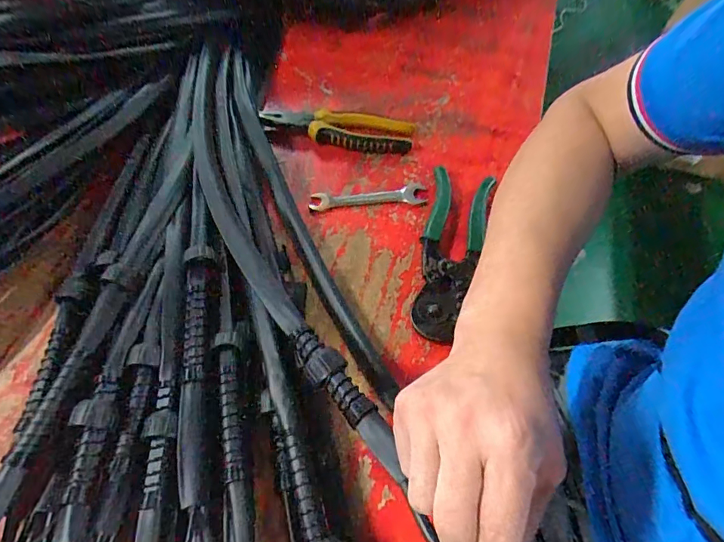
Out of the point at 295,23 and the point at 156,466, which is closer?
the point at 156,466

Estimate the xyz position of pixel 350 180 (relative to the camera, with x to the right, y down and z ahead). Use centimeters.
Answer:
(-1.4, -10.9, 53.5)

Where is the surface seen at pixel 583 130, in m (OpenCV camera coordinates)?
(0.174, -0.111, 0.349)

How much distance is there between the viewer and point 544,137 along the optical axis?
0.38 m

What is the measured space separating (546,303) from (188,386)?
0.27m

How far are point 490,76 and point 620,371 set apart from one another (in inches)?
17.44

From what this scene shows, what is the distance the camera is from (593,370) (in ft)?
1.51

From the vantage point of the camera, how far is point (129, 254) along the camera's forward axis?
41.6 cm

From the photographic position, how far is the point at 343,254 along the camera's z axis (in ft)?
1.54

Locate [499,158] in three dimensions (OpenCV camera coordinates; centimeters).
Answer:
(17.2, -14.2, 55.5)

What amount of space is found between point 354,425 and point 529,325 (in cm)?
13.5

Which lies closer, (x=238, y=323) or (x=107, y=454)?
(x=107, y=454)

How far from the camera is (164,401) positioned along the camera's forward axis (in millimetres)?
337

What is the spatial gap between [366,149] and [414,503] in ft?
1.39

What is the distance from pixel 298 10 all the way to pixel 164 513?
472 mm

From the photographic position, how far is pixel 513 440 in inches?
8.56

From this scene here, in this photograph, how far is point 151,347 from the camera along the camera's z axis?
35.7 centimetres

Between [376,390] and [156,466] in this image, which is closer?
[156,466]

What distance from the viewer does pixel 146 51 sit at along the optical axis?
606 mm

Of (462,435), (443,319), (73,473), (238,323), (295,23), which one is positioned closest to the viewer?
(462,435)

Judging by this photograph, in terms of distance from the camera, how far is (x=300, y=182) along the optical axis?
0.53 meters

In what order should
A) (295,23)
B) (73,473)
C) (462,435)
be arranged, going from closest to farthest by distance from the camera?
(462,435) → (73,473) → (295,23)

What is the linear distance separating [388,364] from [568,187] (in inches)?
8.37
